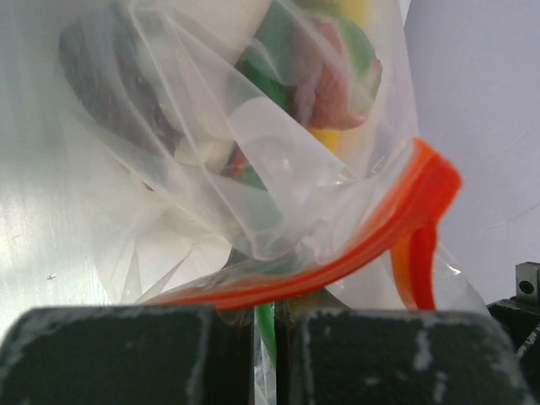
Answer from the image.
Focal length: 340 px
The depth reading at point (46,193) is 14.0cm.
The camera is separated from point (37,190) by 13.6cm.
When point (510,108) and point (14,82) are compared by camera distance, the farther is point (510,108).
